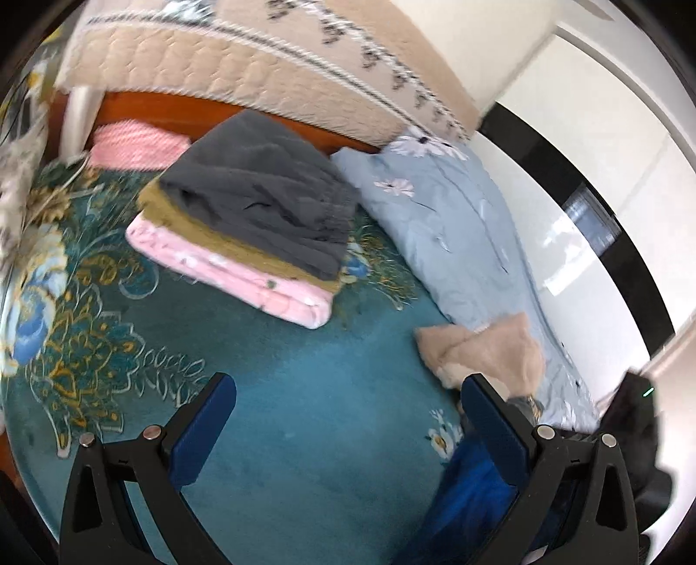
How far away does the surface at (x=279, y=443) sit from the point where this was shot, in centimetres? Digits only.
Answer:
24.9
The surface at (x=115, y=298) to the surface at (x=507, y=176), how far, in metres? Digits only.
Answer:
1.899
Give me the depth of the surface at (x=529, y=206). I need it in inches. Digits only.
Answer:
52.0
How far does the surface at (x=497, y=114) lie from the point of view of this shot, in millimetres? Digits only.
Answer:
1258
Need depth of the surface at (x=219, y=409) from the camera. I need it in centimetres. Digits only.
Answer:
8.7
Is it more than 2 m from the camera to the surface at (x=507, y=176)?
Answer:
no
